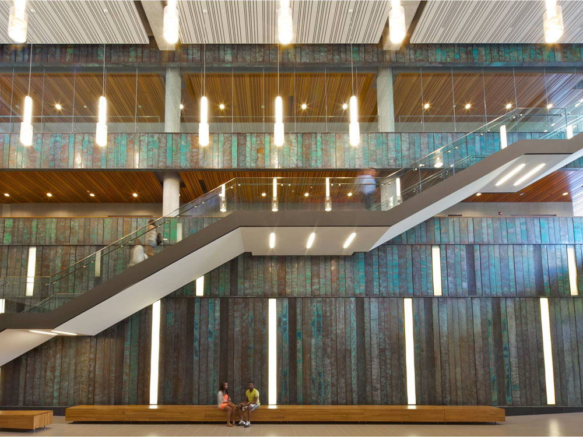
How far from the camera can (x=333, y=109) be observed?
59.3ft

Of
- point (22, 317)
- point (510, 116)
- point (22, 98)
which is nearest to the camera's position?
point (22, 317)

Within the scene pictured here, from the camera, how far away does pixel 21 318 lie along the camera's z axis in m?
11.8

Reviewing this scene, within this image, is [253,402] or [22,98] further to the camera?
[22,98]

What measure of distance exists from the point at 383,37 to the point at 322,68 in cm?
208

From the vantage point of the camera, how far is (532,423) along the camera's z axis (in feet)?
41.8

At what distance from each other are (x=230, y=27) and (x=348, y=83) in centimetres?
442

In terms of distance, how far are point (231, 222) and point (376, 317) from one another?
17.7 ft

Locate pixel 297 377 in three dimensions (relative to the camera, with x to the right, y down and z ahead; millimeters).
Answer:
(150, 4428, 14505)

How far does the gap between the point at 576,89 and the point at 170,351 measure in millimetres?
15101

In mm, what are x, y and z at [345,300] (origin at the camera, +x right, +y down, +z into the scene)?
(1547, 2374, 15074)

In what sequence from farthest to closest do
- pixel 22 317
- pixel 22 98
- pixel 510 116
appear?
pixel 22 98 > pixel 510 116 > pixel 22 317

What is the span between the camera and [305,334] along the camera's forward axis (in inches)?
583

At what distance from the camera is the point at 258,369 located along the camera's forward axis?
1450 cm

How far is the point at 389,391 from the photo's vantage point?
14.5 m

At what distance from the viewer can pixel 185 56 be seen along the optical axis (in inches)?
633

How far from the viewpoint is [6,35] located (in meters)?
14.9

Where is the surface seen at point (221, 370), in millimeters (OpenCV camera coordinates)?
(-1956, 4224, 14459)

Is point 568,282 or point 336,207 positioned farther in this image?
point 568,282

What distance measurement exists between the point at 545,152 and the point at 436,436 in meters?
7.15

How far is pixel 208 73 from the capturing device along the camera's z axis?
54.3 feet

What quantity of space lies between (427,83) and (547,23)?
971cm
